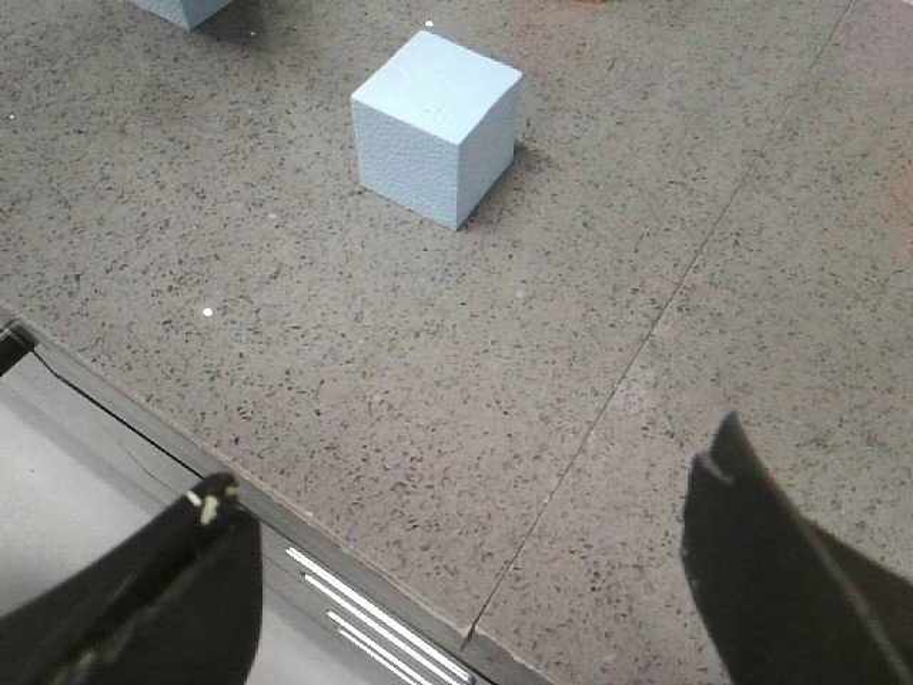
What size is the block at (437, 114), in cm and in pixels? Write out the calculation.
Real size ≈ 8.1 cm
Edge pixels: (397, 201), (468, 50)
Size in the image = √((468 - 397)² + (201 - 50)²) = 167 px
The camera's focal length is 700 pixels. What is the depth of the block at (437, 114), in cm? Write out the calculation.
Distance from the camera = focal length · real size / size in the image = 700 · 8.1 / 167 = 34.0 cm
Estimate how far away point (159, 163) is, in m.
0.38
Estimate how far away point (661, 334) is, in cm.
33.0
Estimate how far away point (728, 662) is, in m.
0.10
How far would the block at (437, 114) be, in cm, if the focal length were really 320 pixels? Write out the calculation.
Distance from the camera = focal length · real size / size in the image = 320 · 8.1 / 167 = 15.5 cm
